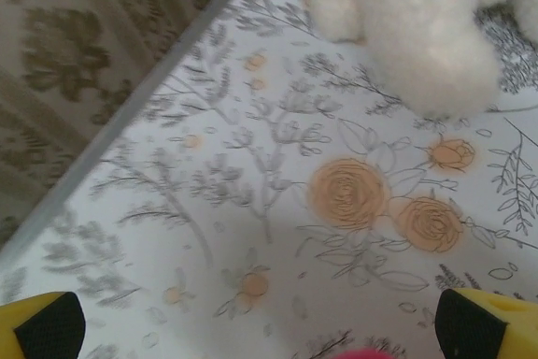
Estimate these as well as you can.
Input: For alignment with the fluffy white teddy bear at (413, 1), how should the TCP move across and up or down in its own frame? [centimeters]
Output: Aligning the claw with the fluffy white teddy bear at (413, 1) in the gripper's own frame takes 6.6cm to the right and 7.1cm up.
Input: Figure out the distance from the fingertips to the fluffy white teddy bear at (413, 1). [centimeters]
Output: Around 13.9cm to the fluffy white teddy bear at (413, 1).
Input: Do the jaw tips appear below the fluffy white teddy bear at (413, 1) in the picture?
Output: Yes.
